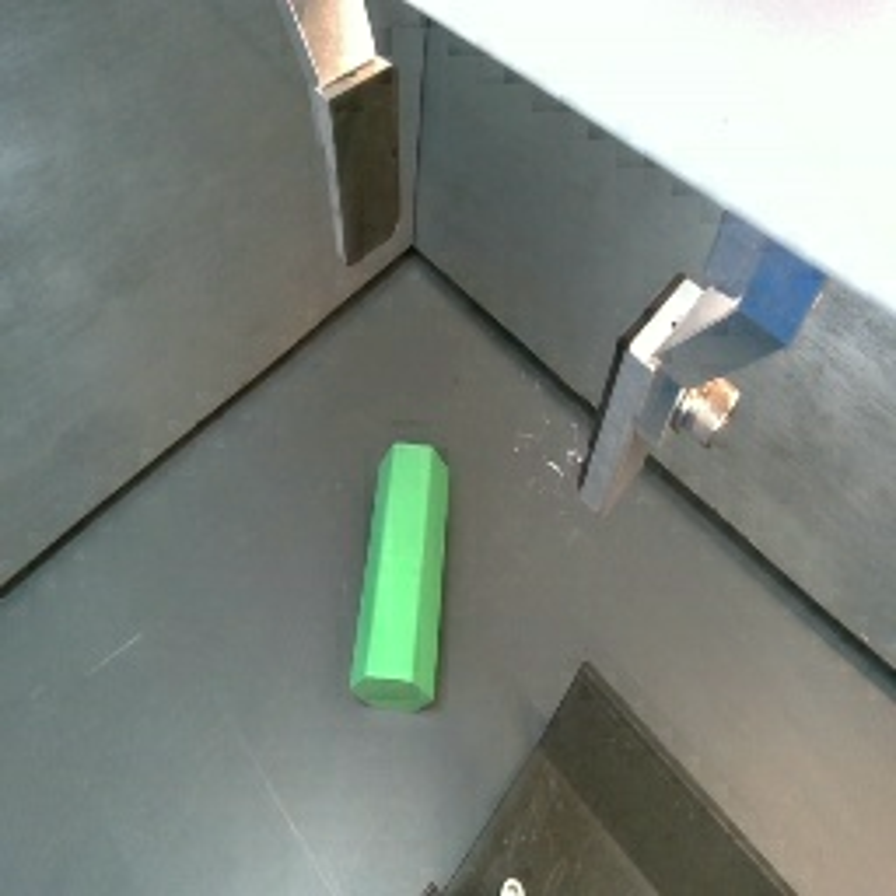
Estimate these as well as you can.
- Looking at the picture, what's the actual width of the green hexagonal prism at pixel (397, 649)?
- 3.7 centimetres.
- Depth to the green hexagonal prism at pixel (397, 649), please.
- 25.3 centimetres.
